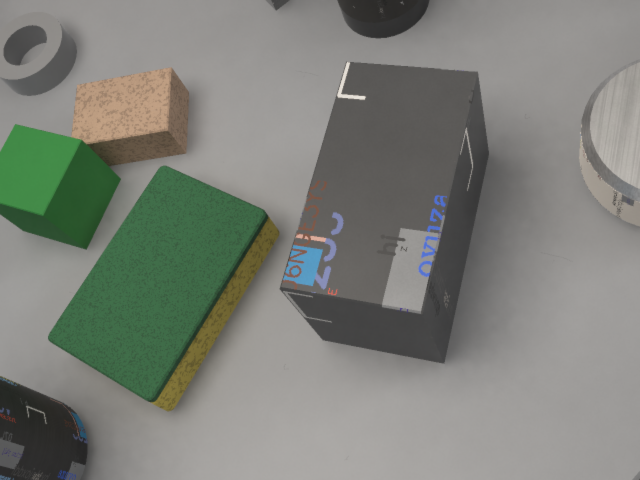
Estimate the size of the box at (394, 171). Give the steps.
Physical size ≈ 13.9 cm
Endpoints: (357, 346), (417, 67)
Size in pixels = sqrt((417 - 357)^2 + (346 - 67)^2) = 285 px
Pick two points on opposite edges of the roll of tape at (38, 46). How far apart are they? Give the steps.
Physical size ≈ 5.6 cm
Endpoints: (38, 12), (38, 94)
Size in pixels = 94 - 12 = 82 px
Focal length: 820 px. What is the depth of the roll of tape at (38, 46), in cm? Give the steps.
Distance from the camera = focal length * physical size / size in pixels = 820 * 5.6 / 82 = 56.0 cm
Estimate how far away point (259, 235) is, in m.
0.437
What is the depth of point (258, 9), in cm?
52.8
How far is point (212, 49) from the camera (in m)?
0.524
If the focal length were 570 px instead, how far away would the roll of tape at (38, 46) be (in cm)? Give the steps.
Distance from the camera = focal length * physical size / size in pixels = 570 * 5.6 / 82 = 38.9 cm
